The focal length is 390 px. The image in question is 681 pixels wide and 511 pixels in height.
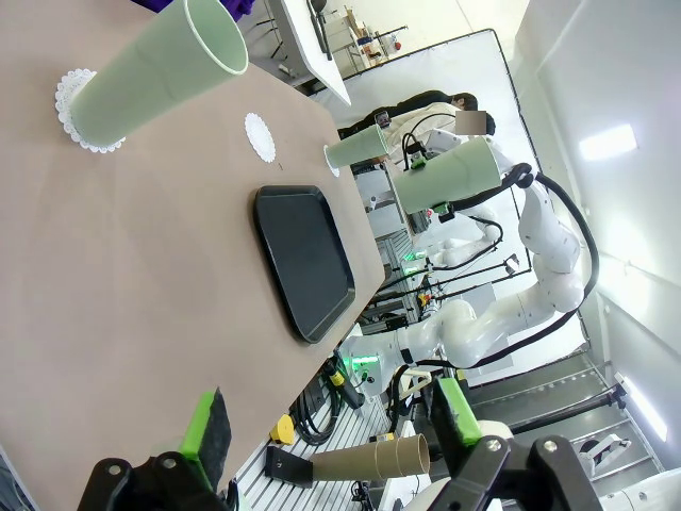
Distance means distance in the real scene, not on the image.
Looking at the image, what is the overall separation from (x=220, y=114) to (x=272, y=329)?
353 millimetres

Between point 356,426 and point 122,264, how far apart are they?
0.898 m

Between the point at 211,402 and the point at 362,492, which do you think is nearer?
the point at 211,402

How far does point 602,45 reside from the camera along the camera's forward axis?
2.504 m

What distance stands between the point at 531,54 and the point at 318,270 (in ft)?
15.956

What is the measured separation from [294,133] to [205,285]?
23.68 inches

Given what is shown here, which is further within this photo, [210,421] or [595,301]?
[595,301]

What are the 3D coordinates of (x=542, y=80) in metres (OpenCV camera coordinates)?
(2.603, -2.280, 3.941)

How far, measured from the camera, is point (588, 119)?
10.691ft

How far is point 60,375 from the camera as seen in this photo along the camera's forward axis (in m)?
0.212

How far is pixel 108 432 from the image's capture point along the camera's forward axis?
9.15 inches

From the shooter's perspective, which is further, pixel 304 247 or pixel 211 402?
pixel 304 247

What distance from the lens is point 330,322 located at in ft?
2.392

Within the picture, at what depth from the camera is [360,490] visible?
2.980 feet

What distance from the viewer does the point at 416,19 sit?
158.59 inches

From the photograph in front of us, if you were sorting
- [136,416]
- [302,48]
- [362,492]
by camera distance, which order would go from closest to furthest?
[136,416]
[362,492]
[302,48]

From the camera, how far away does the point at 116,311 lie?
283 mm

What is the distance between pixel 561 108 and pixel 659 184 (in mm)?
1768

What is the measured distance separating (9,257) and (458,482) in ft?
0.922

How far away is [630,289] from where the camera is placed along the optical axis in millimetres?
3292

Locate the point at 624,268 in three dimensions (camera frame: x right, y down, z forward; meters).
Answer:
(3.161, 0.053, 3.361)

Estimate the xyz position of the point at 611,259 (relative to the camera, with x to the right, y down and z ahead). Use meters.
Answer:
(3.171, -0.053, 3.607)

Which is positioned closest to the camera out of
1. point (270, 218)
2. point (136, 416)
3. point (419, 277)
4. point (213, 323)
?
point (136, 416)
